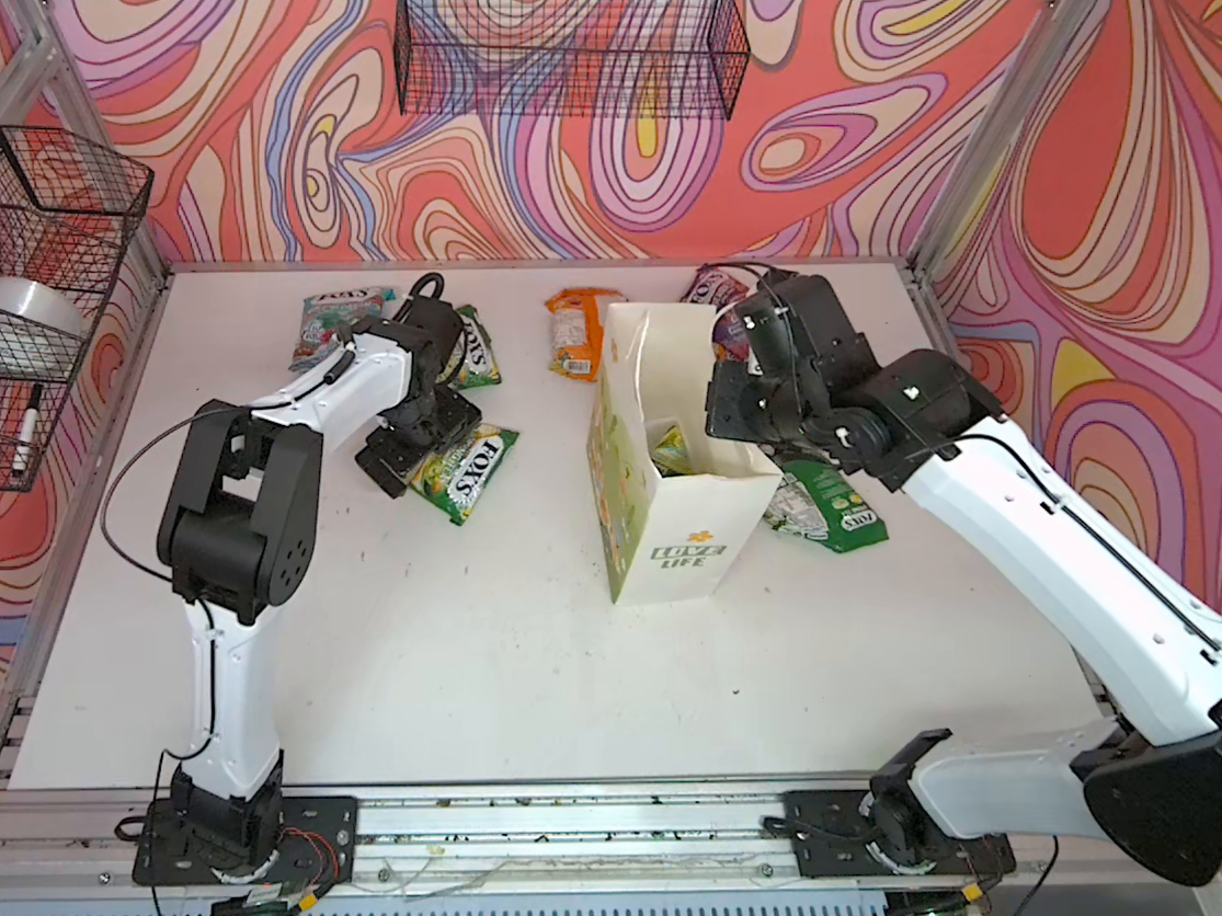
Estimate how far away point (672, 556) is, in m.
0.805
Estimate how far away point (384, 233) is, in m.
1.237
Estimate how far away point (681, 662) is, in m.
0.861
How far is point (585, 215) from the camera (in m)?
1.224
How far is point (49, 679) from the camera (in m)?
0.849
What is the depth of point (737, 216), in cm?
122.4
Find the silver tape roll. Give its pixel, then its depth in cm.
(20, 309), 75.4 cm
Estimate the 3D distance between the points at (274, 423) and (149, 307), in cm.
78.5
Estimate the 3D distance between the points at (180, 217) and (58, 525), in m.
0.467
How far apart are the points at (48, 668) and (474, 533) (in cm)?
47.5
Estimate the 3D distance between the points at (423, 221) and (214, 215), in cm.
31.4
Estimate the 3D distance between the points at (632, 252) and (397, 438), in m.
0.575
